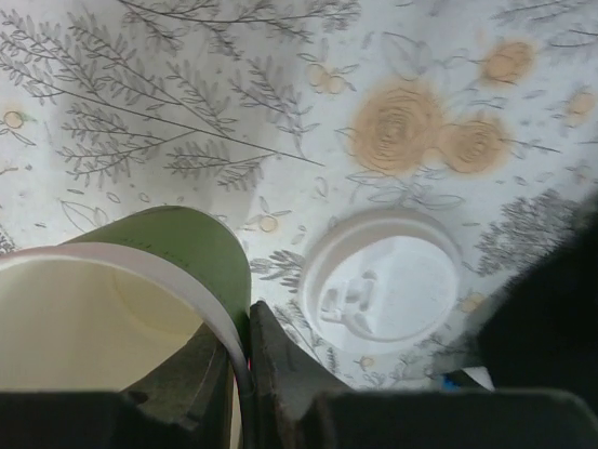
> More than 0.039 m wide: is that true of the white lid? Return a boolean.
true
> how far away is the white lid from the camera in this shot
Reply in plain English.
Relative to the camera, the white lid sits at a depth of 0.253 m.
